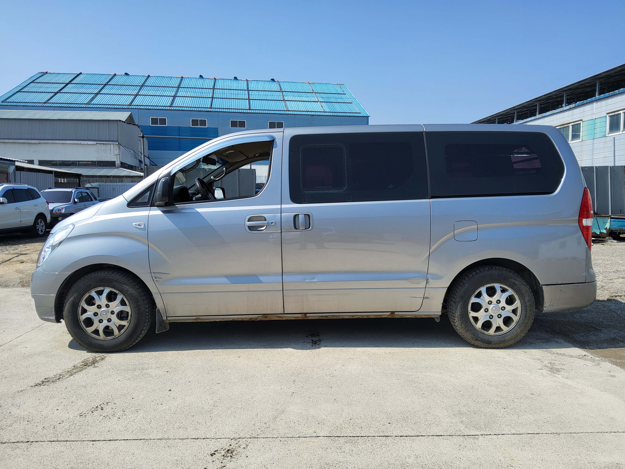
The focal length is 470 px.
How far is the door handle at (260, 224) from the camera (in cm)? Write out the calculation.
Opposite edges: (245, 224), (275, 223)
Physical size ≈ 24.3 cm
Size in the image = √((275 - 245)² + (224 - 223)²) = 30 px
Depth = focal length × physical size / size in the image = 470 × 24.3 / 30 = 380.7 cm
